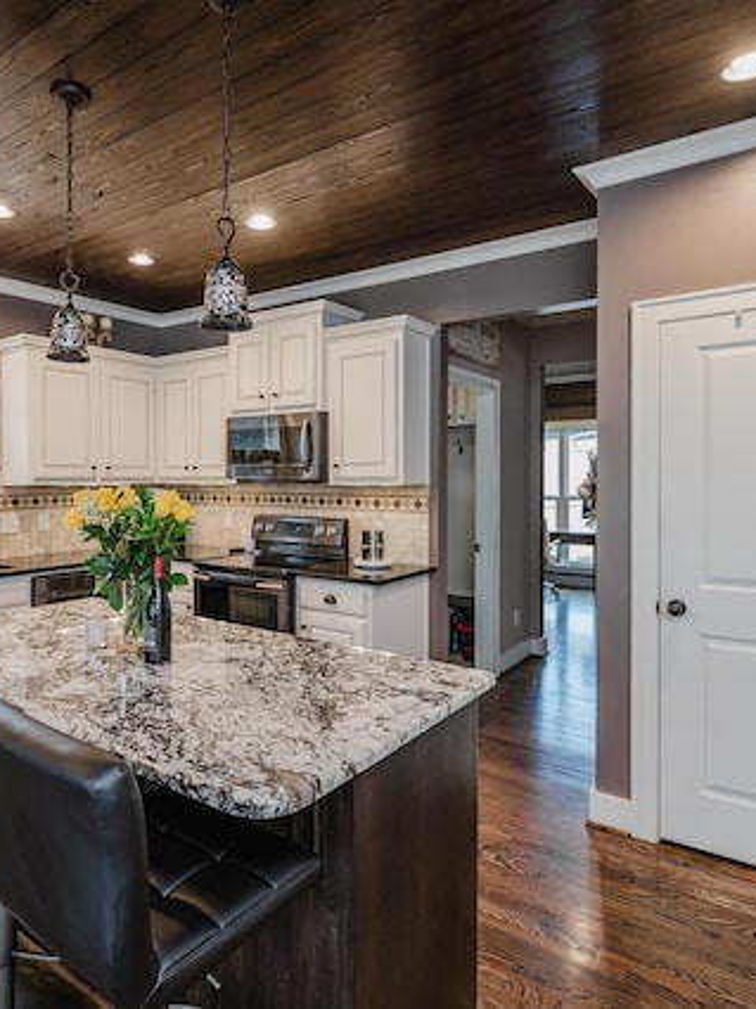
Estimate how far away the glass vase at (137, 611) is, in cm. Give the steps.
Opposite edges: (137, 579), (136, 643)
Physical span ~ 19.7 cm
Span in pixels = sqrt((137 - 136)**2 + (643 - 579)**2) = 64 px
Focal length ~ 700 px
Depth = focal length * physical span / span in pixels = 700 * 19.7 / 64 = 215.5 cm
